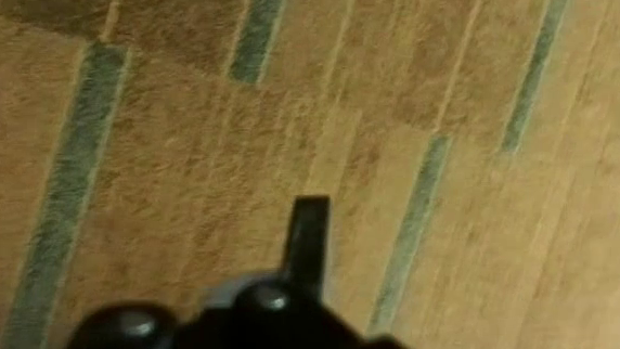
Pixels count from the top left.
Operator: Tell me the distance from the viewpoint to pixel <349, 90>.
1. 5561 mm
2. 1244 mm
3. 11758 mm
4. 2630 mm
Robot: 2. 1244 mm
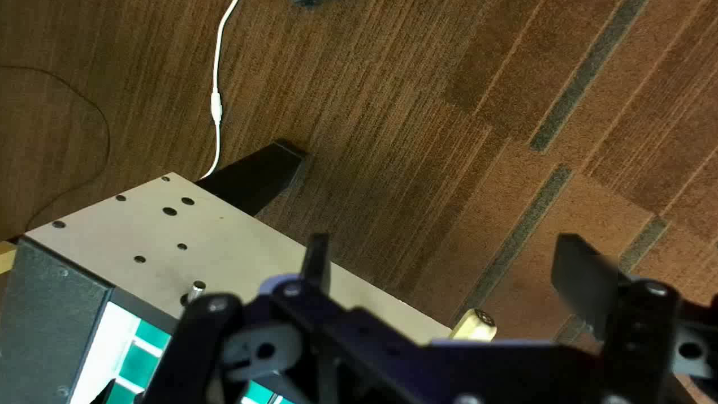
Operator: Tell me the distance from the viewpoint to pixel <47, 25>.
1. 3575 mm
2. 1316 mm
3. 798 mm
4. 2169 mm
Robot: 2. 1316 mm
